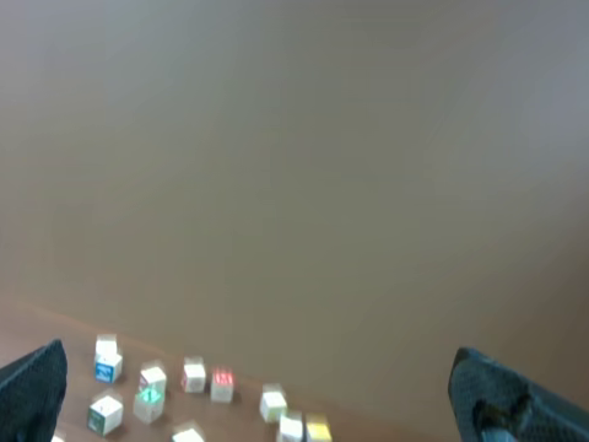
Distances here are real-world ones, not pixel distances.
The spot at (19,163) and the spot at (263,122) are 479 mm apart.
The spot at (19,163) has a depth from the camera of 703 mm.
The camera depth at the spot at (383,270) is 624 mm.
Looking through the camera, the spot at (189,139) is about 643 mm away.
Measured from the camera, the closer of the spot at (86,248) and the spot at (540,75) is the spot at (540,75).
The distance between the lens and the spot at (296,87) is 605 mm.
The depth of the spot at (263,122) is 620 mm.
